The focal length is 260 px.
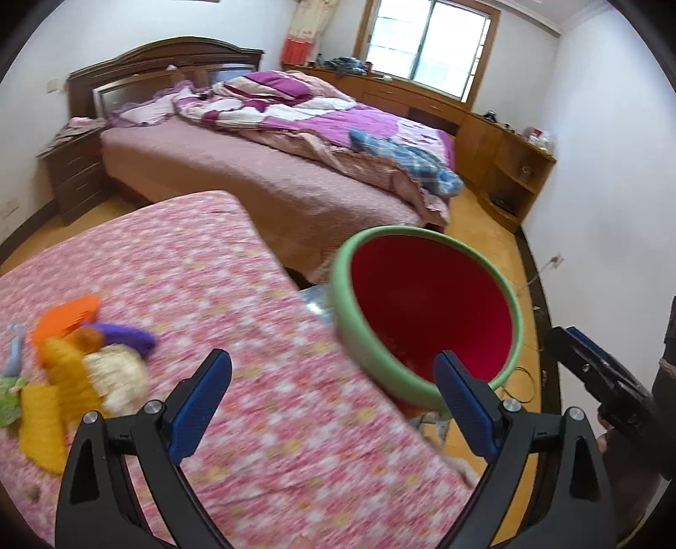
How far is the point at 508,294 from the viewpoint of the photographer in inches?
11.43

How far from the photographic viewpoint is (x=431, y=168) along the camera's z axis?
0.614 metres

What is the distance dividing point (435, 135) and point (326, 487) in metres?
1.858

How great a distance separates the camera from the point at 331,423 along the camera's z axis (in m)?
0.173

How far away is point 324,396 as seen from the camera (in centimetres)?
18.7

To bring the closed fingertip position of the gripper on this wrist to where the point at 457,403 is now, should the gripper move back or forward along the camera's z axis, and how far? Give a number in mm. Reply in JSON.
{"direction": "back", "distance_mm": 49}

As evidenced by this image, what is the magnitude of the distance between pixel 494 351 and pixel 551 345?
17.9 centimetres

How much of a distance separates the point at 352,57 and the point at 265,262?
354.8 cm

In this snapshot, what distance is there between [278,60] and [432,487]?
3.724 meters

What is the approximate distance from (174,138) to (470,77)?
10.386ft

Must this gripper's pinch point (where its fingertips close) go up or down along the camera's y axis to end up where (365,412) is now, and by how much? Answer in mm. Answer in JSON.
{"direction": "down", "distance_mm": 68}

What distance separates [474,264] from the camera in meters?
0.337

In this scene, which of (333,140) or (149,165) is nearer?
(333,140)

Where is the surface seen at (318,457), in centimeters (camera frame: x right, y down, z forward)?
(-1.2, 12.7, 15.3)

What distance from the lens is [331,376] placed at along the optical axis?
0.653 feet

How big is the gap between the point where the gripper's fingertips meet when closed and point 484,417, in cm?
8.3

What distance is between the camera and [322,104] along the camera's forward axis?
1393 mm

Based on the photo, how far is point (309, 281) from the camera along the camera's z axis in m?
0.806

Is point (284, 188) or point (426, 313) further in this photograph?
point (284, 188)

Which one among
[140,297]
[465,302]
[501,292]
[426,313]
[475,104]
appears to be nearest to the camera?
[140,297]

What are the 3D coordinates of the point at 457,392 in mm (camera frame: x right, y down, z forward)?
(46, 42, 83)

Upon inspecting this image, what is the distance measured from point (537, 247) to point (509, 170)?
0.913 m

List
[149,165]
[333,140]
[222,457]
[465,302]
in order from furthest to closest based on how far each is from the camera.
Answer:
[149,165] → [333,140] → [465,302] → [222,457]

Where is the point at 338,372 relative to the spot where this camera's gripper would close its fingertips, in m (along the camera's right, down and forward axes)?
(0.003, 0.041, 0.071)

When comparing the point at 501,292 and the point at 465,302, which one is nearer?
the point at 501,292

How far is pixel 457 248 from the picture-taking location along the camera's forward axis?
346mm

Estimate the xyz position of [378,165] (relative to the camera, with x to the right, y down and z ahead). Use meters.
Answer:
(0.119, -0.312, 0.660)
